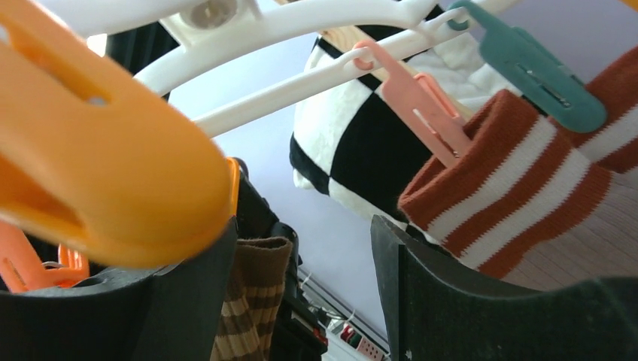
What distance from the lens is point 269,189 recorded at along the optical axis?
2.709 feet

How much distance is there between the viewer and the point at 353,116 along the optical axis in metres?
0.462

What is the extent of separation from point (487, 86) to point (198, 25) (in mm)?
426

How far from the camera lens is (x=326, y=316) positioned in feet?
2.565

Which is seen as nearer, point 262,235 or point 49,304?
point 49,304

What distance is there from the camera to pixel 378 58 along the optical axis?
0.461 ft

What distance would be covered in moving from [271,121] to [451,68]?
44.5 centimetres

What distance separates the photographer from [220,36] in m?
0.100

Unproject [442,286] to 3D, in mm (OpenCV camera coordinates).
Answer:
(26, 22, 67)

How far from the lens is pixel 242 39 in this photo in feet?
0.332

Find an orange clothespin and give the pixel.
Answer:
[105,143]

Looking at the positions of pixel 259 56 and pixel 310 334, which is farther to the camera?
pixel 259 56

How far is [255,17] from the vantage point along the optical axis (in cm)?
10.1

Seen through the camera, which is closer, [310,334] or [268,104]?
[268,104]

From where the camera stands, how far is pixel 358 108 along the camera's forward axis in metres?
0.455

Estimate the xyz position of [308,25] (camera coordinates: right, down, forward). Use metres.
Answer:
(-0.002, -0.052, 0.108)

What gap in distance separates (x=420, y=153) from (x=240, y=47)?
36.5cm
